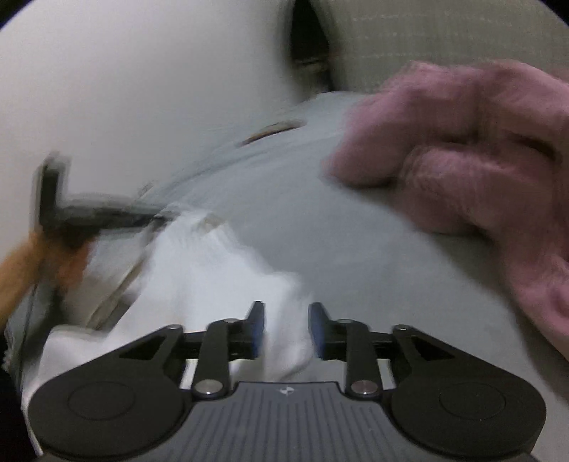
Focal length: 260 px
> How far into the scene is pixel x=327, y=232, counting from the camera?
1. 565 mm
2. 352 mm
2. 352 mm
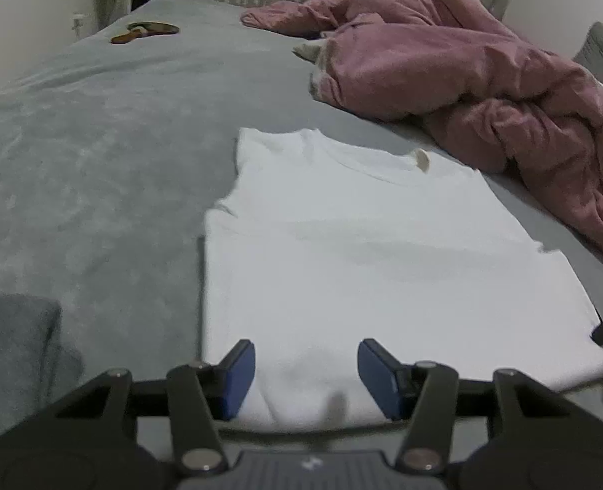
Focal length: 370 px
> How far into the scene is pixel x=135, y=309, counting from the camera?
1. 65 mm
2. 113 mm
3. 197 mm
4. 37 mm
3. 197 mm
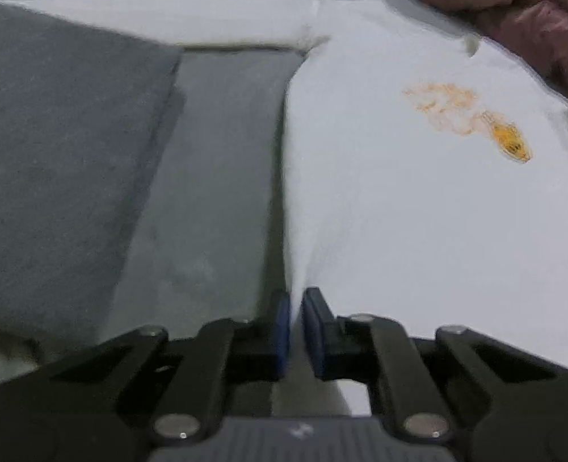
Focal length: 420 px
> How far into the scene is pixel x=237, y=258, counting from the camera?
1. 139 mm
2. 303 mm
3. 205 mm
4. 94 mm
3. 205 mm
